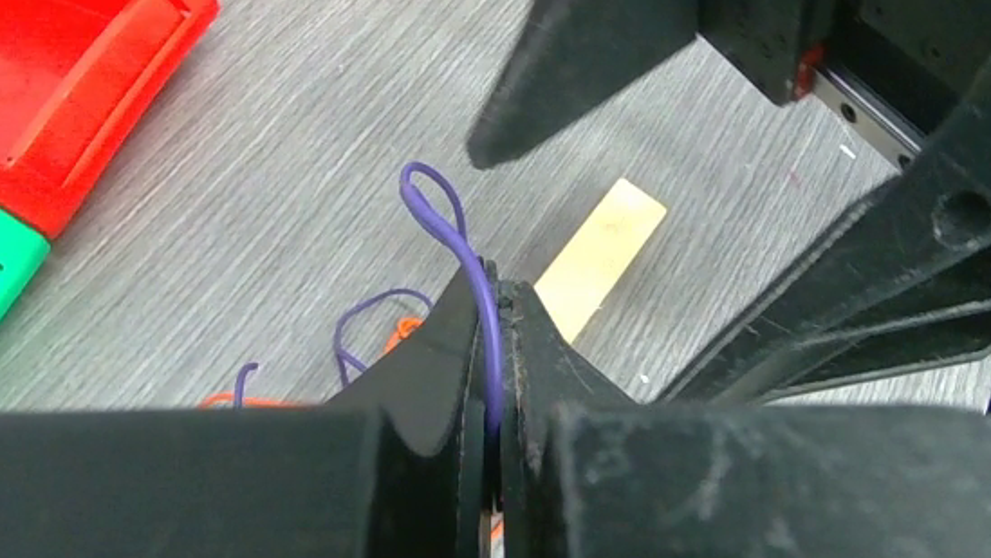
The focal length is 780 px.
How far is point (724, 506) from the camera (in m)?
0.032
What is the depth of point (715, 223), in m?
0.345
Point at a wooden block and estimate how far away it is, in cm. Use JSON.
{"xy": [589, 266], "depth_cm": 31.1}
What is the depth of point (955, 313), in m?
0.155
